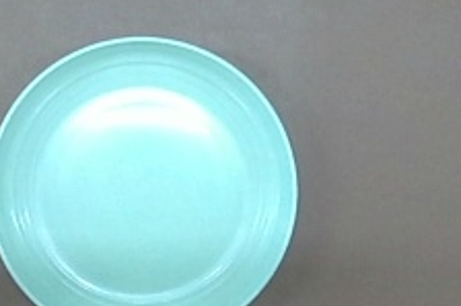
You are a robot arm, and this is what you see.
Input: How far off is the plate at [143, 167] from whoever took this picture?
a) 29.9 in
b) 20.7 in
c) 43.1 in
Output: b
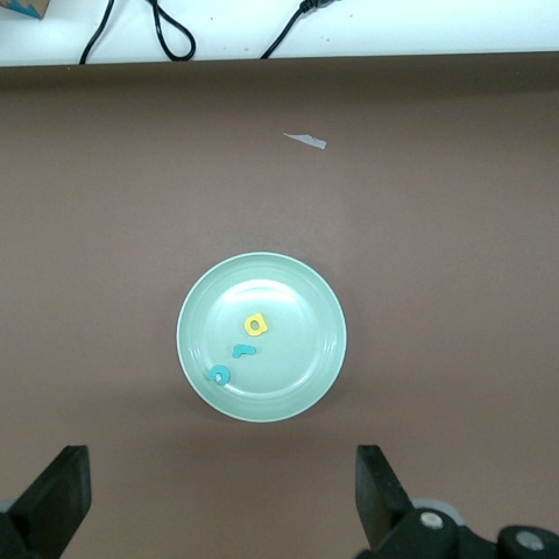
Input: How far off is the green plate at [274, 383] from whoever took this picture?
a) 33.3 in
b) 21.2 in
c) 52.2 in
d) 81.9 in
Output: b
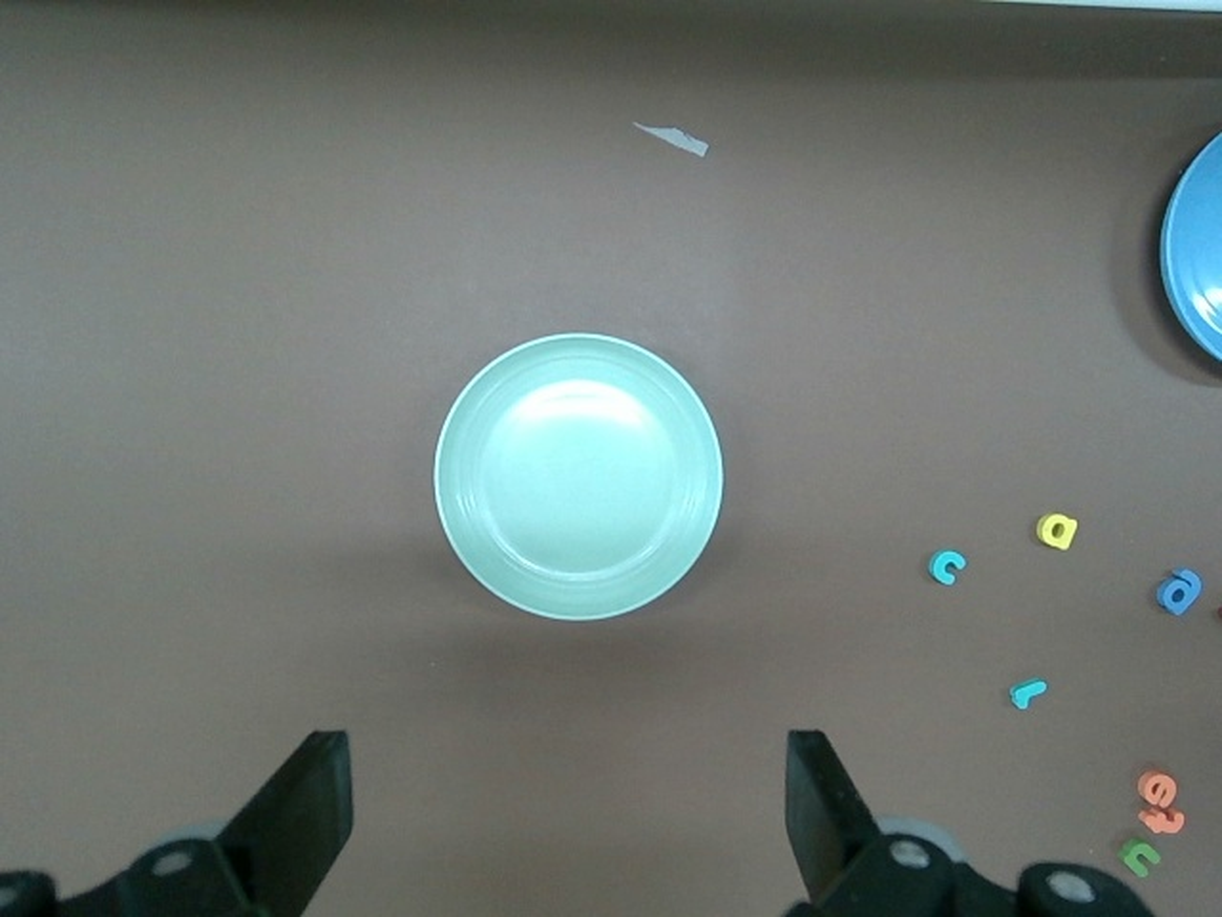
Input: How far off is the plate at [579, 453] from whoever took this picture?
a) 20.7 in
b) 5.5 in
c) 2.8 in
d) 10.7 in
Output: a
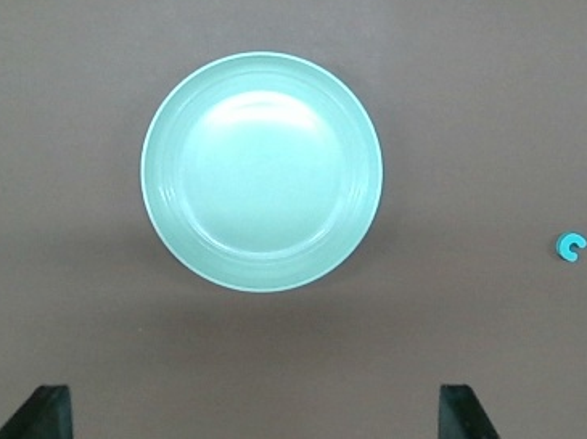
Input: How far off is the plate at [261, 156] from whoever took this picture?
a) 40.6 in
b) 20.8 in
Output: b
